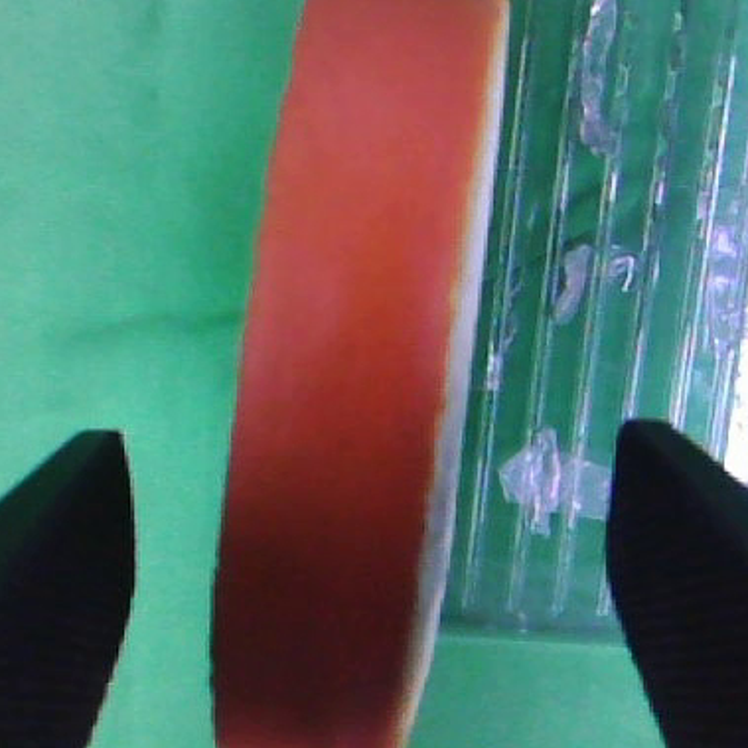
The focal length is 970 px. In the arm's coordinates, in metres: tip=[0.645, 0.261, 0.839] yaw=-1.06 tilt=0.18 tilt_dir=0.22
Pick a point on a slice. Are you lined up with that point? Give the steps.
Slice: at (338, 518)
Where the gripper would land: (366, 494)
Error right in the picture: about -0.006 m
Error up in the picture: about 0.012 m, ignoring height (the point only appears below the landing spot because of the viewpoint)
Picture right, in the arm's axes = (cos(yaw), sin(yaw)) = (cos(-1.06), sin(-1.06)) = (0.489, -0.872)
Picture up, in the arm's axes = (-sin(yaw), cos(yaw)) = (0.872, 0.489)
Move = error right * picture right + error up * picture up = -0.006 * (0.489, -0.872) + 0.012 * (0.872, 0.489) = (0.008, 0.011) m
New position = tip + move = (0.645, 0.261) + (0.008, 0.011) = (0.653, 0.272) m
Length of the move = sqrt(0.008^2 + 0.011^2) = 0.014 m
Lined up (within 0.02 m)? 0.014 < 0.02, so yes
